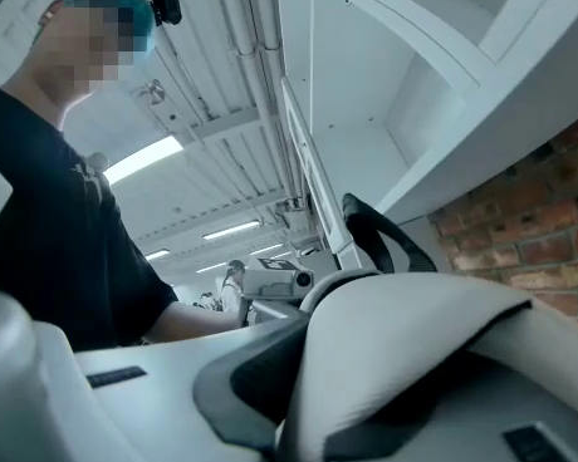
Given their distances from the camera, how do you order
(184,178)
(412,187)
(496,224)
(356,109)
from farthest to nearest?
(184,178) > (356,109) > (496,224) > (412,187)

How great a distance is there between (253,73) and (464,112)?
4.661 ft

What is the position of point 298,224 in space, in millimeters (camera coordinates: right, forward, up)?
(187, 3874, 141)

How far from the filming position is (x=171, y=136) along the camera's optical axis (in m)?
1.38

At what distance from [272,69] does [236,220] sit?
3.00 m

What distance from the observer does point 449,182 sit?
0.17 m

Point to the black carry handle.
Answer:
(382, 239)

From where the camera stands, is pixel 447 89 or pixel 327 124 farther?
pixel 327 124

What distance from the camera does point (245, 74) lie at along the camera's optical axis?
1396 mm

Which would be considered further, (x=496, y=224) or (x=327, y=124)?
(x=327, y=124)

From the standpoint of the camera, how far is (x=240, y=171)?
277.2 centimetres

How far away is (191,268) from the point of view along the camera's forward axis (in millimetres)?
4332

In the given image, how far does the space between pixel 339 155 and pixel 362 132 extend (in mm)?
113

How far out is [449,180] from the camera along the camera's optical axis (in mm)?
159

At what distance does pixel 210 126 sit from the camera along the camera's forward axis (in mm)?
1766

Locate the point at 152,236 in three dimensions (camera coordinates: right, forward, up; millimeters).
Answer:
(-2878, 3693, -130)

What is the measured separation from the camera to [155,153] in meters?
1.47

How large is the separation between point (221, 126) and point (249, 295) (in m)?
2.00
